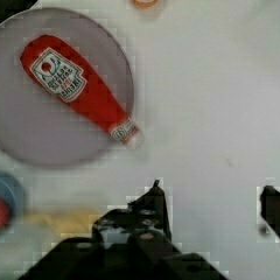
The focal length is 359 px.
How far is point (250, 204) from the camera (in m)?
0.580
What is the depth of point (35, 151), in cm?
56.7
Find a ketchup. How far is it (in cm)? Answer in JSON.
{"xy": [83, 88], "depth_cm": 53.3}
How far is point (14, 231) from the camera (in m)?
0.567
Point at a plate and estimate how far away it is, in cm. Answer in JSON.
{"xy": [9, 127], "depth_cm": 56.2}
